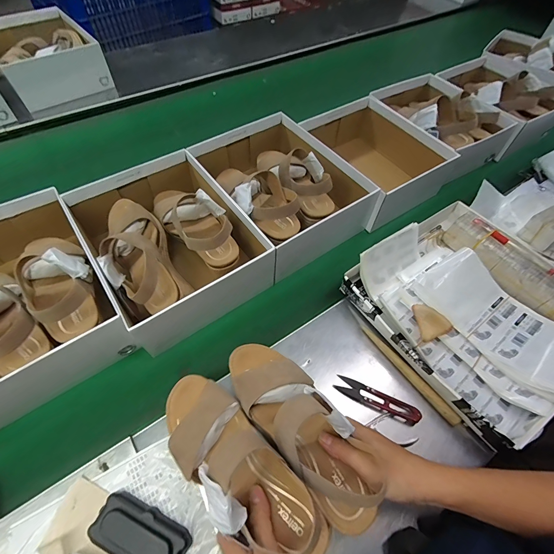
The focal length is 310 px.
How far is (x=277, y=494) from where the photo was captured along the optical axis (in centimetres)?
32.3

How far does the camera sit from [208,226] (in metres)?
0.561

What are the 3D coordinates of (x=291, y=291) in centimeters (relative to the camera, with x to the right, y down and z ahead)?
(2.7, 2.7, 55.8)

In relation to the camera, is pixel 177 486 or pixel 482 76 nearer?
pixel 177 486

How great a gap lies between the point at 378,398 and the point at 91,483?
390 millimetres

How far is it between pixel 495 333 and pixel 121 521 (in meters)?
0.566

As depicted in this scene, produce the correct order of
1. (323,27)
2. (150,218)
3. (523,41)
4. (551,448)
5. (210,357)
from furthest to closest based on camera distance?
(323,27) > (523,41) > (551,448) > (150,218) > (210,357)

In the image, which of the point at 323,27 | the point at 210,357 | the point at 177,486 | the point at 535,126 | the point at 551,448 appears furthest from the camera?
the point at 323,27

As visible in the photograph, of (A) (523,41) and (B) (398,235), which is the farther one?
(A) (523,41)

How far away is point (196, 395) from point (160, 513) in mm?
135

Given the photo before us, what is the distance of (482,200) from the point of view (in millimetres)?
639

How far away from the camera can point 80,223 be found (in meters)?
0.555

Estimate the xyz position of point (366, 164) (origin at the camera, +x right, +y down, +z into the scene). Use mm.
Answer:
(238, -300, 824)

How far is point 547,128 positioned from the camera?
2.572 ft

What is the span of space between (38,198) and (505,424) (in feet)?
2.618

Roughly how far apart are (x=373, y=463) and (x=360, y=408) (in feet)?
0.426

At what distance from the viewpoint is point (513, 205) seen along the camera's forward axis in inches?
25.37

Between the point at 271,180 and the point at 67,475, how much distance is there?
524mm

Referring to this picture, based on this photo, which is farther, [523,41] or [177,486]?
[523,41]

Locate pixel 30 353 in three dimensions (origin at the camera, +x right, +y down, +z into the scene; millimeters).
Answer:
(-318, 98, 399)

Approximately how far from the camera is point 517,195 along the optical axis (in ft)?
2.147

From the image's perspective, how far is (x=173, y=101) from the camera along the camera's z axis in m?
0.867

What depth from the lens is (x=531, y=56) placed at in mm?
883
